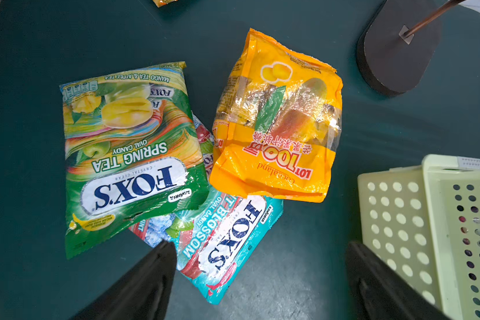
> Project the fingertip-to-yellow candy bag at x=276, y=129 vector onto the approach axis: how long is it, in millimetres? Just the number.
144
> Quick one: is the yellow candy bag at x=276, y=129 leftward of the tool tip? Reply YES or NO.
NO.
